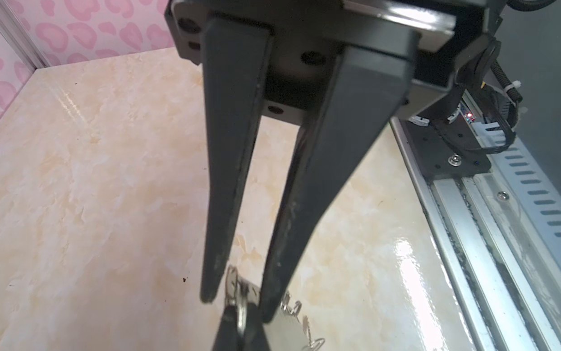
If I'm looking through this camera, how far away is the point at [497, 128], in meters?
0.416 m
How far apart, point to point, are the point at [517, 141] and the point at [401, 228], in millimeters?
184 mm
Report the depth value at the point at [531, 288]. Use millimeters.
315 mm
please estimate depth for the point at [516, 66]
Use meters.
0.473 m
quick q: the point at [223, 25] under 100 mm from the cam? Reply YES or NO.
YES
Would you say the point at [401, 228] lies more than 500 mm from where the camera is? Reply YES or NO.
NO
